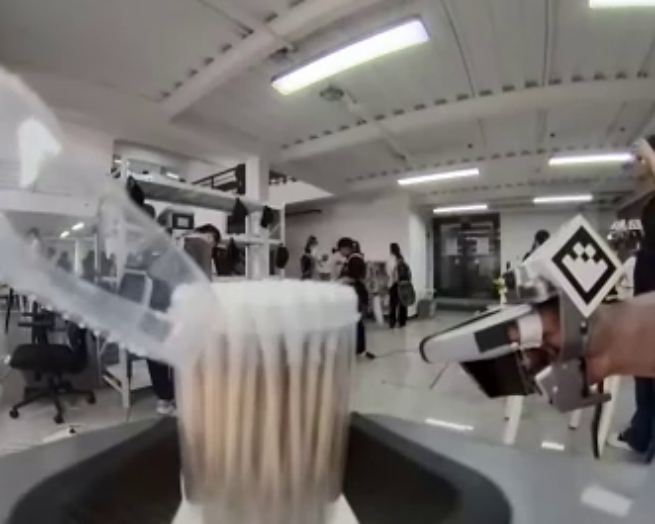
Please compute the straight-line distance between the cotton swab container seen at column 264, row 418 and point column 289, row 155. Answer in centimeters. About 448.4 centimeters, straight-line.
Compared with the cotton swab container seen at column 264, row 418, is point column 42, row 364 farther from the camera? Yes
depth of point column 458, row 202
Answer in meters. Roughly 6.368 meters.
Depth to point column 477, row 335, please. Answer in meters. Close to 0.257 meters.
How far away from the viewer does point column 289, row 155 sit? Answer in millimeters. 4214 millimeters, roughly.
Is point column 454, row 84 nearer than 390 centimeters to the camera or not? Yes
